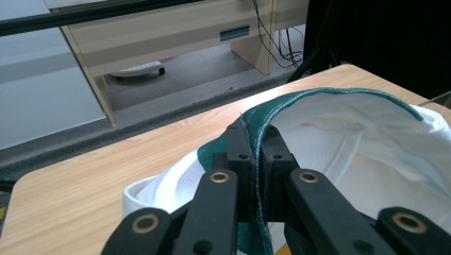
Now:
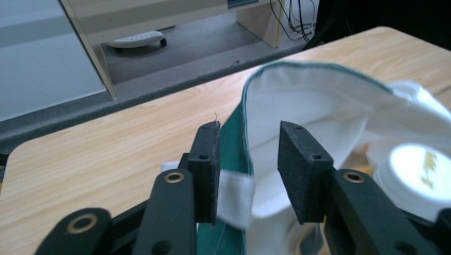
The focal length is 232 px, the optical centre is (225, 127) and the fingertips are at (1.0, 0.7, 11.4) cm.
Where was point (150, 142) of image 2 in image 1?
[134, 172]
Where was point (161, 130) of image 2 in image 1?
[144, 161]
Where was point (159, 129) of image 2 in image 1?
[143, 160]
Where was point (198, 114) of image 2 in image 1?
[178, 146]
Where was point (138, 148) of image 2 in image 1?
[124, 177]
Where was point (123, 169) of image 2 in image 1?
[110, 196]
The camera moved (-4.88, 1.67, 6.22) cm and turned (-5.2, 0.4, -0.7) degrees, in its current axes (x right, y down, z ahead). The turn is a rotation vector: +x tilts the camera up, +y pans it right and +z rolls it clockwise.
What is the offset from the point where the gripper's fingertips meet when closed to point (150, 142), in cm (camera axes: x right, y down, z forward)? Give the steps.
Same point in image 1: (134, 172)
Lens distortion: small
Corrected for the turn = (134, 172) rotated by (5.2, -0.4, 0.7) degrees = (133, 149)
Parallax in x = 133 − 150 = -17 px
Pixels from centre = 133 − 225 = -92 px
Depth = (focal length × move right − pixels from centre × move ahead) ÷ parallax = (232 × (-4.88) − (-92) × 6.22) ÷ (-17) = (-1132.16 − (-572.24)) ÷ (-17) = -559.92 ÷ (-17) = 32.9 cm
Right of the camera = (x − centre x) × depth ÷ focal length = (150 − 225) × 32.9 ÷ 232 = -10.6 cm
Down from the camera = (y − centre y) × depth ÷ focal length = (142 − 127) × 32.9 ÷ 232 = 2.1 cm
Offset = (right, down, depth) − fingertips = (-10.6, 2.1, 32.9) − (1.0, 0.7, 11.4) = (-11.6, 1.4, 21.5) cm
Between the fingers? no
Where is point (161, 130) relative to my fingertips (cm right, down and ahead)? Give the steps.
Same point in image 1: (144, 161)
Lens distortion: small
Corrected for the turn = (144, 161) rotated by (5.2, -0.4, 0.7) degrees = (143, 139)
Parallax in x = 143 − 161 = -18 px
Pixels from centre = 143 − 225 = -82 px
Depth = (focal length × move right − pixels from centre × move ahead) ÷ parallax = (232 × (-4.88) − (-82) × 6.22) ÷ (-18) = (-1132.16 − (-510.04)) ÷ (-18) = -622.12 ÷ (-18) = 34.6 cm
Right of the camera ≈ -9.8 cm
Down from the camera ≈ 0.4 cm
Offset = (right, down, depth) − fingertips = (-9.8, 0.4, 34.6) − (1.0, 0.7, 11.4) = (-10.8, -0.3, 23.2) cm
Between the fingers? no
